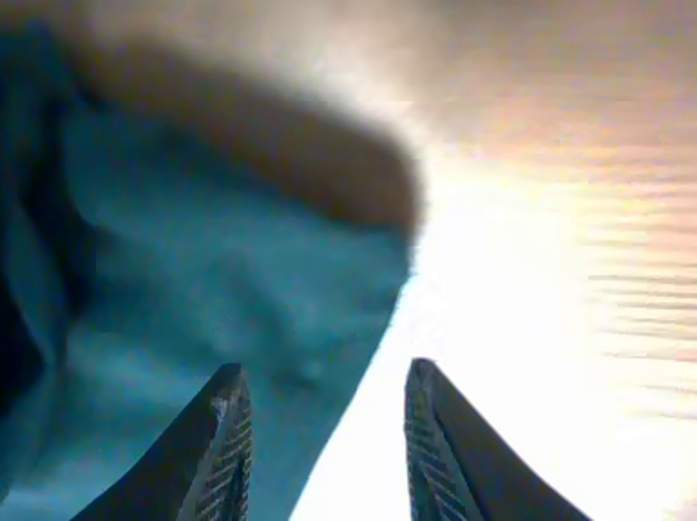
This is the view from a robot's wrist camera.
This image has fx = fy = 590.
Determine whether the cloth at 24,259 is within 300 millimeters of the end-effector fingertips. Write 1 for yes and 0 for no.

1

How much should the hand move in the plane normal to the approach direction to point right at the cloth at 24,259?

107 millimeters to the left; 37 millimeters down

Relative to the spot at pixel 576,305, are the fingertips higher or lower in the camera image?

lower

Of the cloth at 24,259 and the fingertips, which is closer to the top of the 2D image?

the cloth at 24,259

